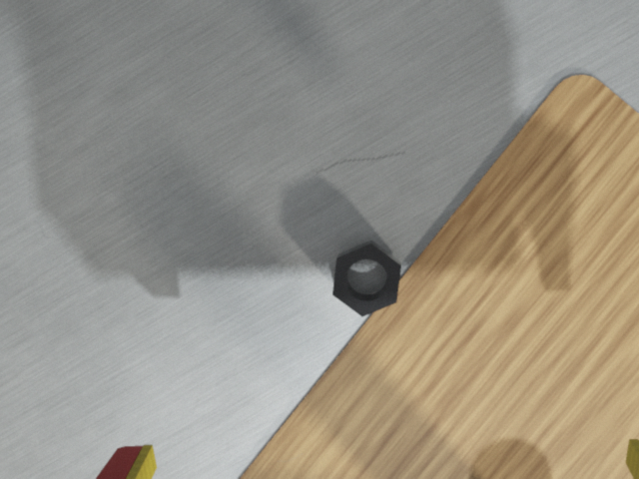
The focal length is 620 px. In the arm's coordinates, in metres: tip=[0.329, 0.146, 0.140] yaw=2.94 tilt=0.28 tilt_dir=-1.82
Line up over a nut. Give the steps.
Nut: at (356, 297)
Going straight down, the gripper lands at: (386, 379)
Offset right in the image ≈ -0.009 m
Offset up in the image ≈ 0.029 m
Image right, in the arm's axes = (cos(yaw), sin(yaw)) = (cos(2.94), sin(2.94)) = (-0.980, 0.200)
Image up, in the arm's axes = (-sin(yaw), cos(yaw)) = (-0.200, -0.980)
Move = offset right * image right + offset up * image up = -0.009 * (-0.980, 0.200) + 0.029 * (-0.200, -0.980) = (0.003, -0.030) m
New position = tip + move = (0.329, 0.146) + (0.003, -0.030) = (0.332, 0.116) m
Distance to move = sqrt(0.003^2 + (-0.030)^2) = 0.030 m
Lined up before the move (within 0.02 m)? 0.030 >= 0.02, so no
